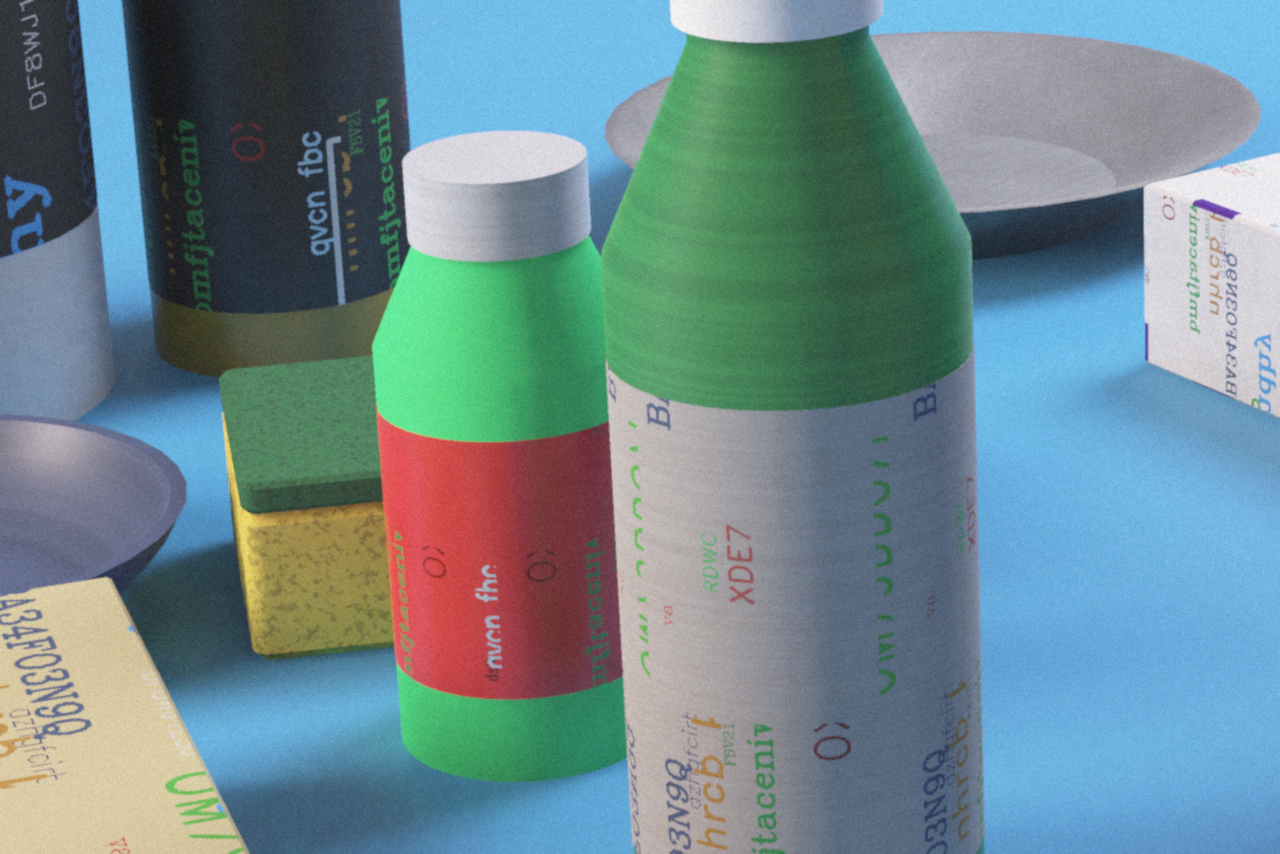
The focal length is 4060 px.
Length of the straight line joining point column 120, row 46 and the bottle near column 501, row 465 (cm)? Use a full sentence.
Answer:
The vector from point column 120, row 46 to the bottle near column 501, row 465 has a length of 51.4 centimetres.
What is the depth value of point column 1081, row 54 (cm)? Use a full sentence.
Answer:
The estimated depth of point column 1081, row 54 from the camera is 101.2 centimetres.
What's the camera's distance to the bottle near column 501, row 465 (cm)? Use a full sentence.
Answer:
The bottle near column 501, row 465 has a depth from the camera of 65.5 centimetres.
how far is it point column 1081, row 54 to point column 830, row 291
[cm] Use a full sentence.
Answer:
The Euclidean distance from point column 1081, row 54 to point column 830, row 291 measures 46.4 centimetres.
